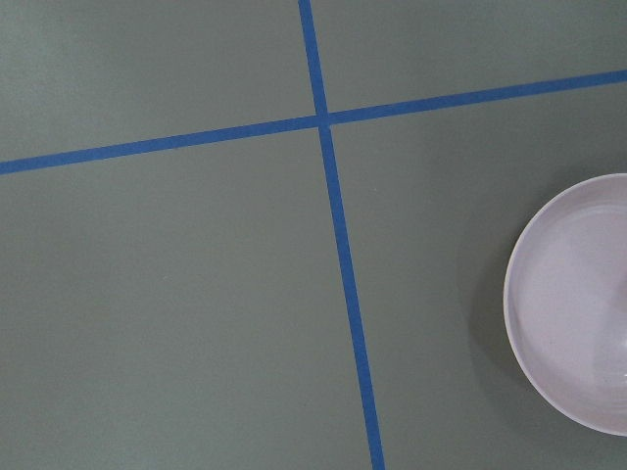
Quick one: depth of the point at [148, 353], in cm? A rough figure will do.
36 cm

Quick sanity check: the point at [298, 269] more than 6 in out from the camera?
yep

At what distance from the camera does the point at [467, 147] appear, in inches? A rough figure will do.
15 in

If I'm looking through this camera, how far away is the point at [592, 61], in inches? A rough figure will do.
15 in

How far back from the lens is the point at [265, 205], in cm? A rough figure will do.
37 cm

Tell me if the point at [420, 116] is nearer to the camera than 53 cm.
yep

